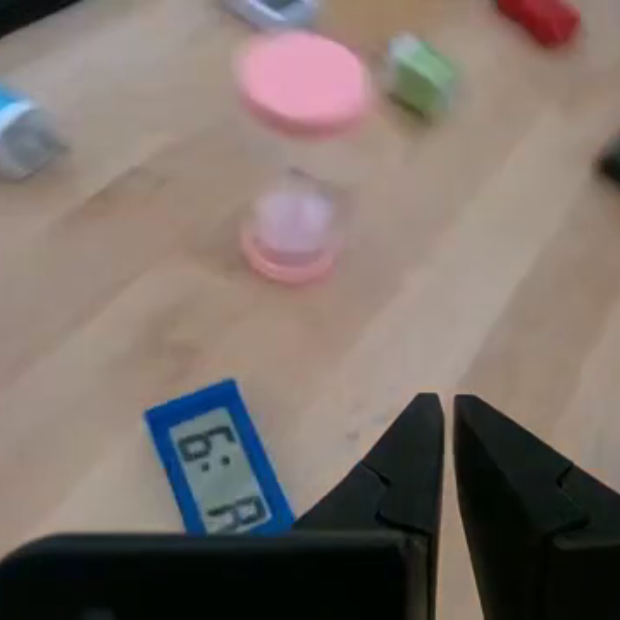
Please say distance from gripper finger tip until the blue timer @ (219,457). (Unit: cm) About 12.2 centimetres straight-line.
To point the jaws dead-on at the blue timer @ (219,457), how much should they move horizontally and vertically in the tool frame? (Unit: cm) Aligning the claw with the blue timer @ (219,457) in the gripper's frame takes 7.3 centimetres left and 6.2 centimetres down.
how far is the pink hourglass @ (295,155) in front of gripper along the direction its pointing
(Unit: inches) Roughly 8.2 inches ahead of the tips.
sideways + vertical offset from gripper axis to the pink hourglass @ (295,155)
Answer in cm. Move the gripper 6.2 centimetres left and 3.5 centimetres up.
